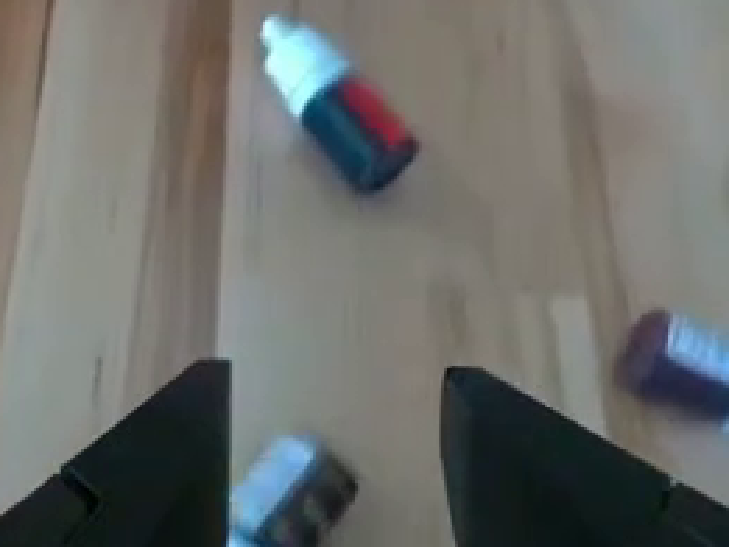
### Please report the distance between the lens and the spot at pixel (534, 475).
8.2 centimeters

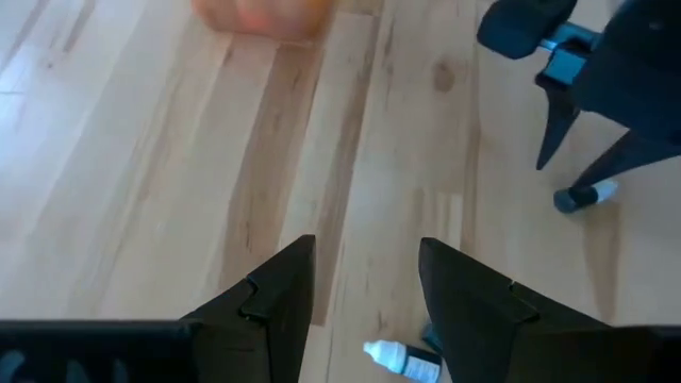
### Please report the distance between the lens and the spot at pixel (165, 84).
29.6 centimeters

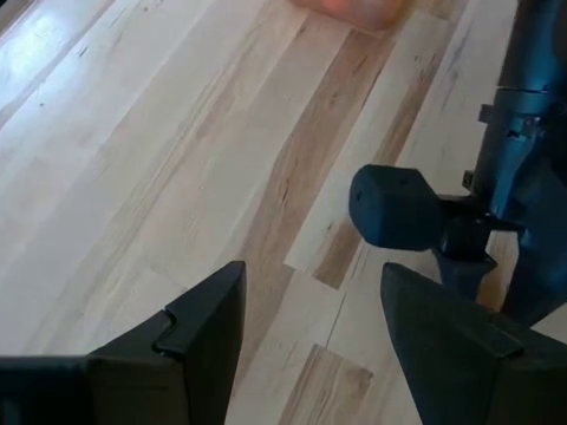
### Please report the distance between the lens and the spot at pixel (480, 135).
31.8 centimeters

